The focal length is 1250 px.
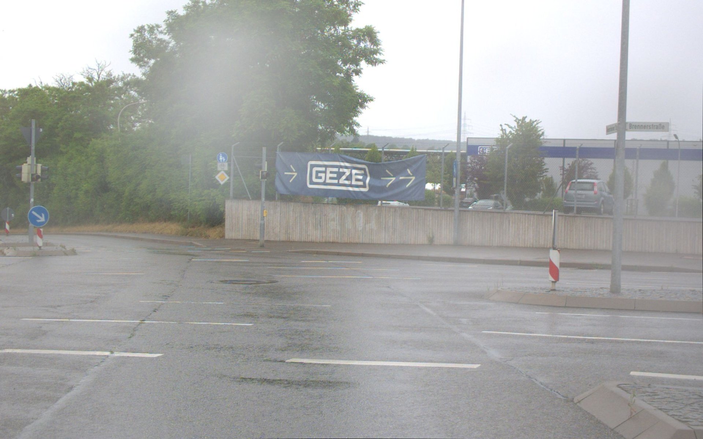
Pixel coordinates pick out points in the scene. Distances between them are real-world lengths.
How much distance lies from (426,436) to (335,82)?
40.0m

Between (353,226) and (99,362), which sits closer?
(99,362)

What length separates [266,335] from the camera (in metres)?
14.3

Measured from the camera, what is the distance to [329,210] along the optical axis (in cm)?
4382

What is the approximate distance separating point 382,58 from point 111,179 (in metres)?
33.7

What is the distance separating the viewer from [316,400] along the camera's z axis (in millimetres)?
9452

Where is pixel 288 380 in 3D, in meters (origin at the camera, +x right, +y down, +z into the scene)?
(-0.52, 1.40, 10.72)

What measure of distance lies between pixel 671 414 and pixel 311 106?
142 ft

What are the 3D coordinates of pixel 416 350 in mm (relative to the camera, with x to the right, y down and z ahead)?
(696, 1393, 12980)

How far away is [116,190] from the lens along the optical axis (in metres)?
79.7

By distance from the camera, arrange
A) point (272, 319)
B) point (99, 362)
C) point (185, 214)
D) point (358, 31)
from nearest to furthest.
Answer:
1. point (99, 362)
2. point (272, 319)
3. point (358, 31)
4. point (185, 214)

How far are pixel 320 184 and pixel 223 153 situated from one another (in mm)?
10050

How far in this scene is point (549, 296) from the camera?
62.2 feet

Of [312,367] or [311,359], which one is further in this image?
[311,359]

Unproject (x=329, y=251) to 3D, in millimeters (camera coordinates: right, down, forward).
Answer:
(-592, 1072, 37252)

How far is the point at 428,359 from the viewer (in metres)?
12.0

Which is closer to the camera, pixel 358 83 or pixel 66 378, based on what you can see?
pixel 66 378

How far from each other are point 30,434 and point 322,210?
35.9 metres

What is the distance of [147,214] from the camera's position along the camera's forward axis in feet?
231

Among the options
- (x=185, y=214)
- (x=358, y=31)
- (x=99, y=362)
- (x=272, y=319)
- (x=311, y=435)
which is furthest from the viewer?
(x=185, y=214)

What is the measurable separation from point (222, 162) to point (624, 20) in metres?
34.6

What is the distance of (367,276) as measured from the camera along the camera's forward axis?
2640 cm

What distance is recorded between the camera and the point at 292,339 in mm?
13826
